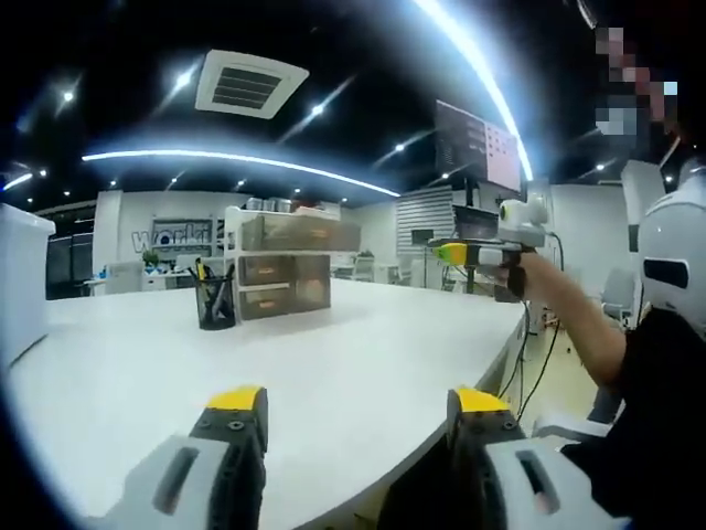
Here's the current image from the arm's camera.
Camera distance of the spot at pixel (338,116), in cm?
From where the picture was taken, the spot at pixel (338,116) is about 258.1 cm away.
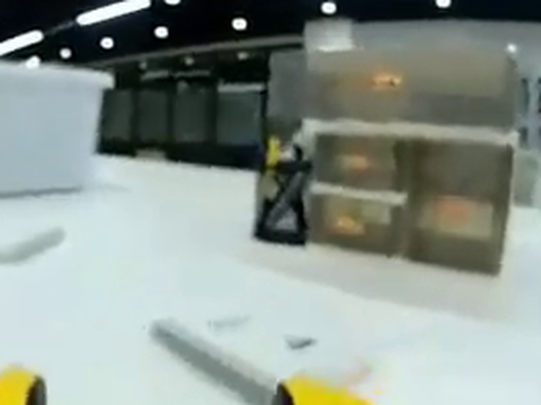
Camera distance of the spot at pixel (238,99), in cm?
From where the picture was taken, the spot at pixel (238,99) is about 558.7 cm away.
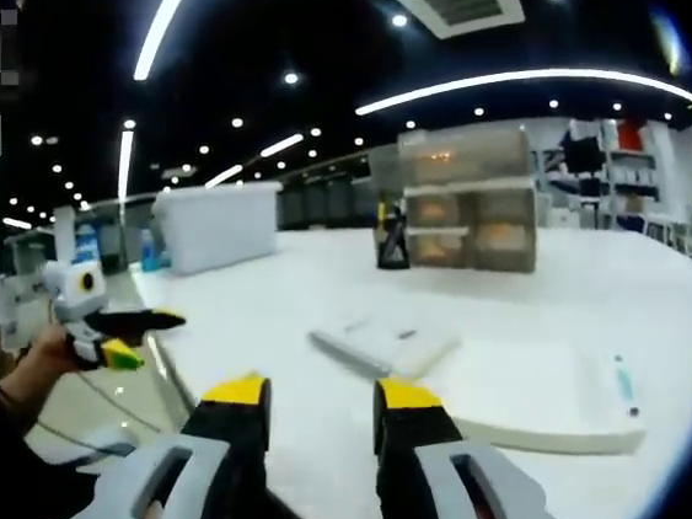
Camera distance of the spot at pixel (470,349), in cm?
From where the picture was taken, the spot at pixel (470,349) is about 17.4 cm away.
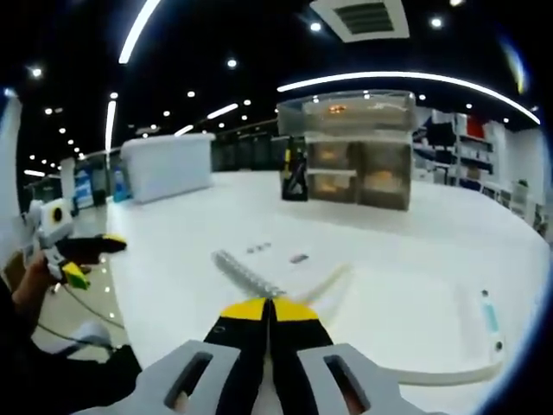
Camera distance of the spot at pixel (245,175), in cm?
From where the picture was taken, the spot at pixel (245,175) is about 129.3 cm away.
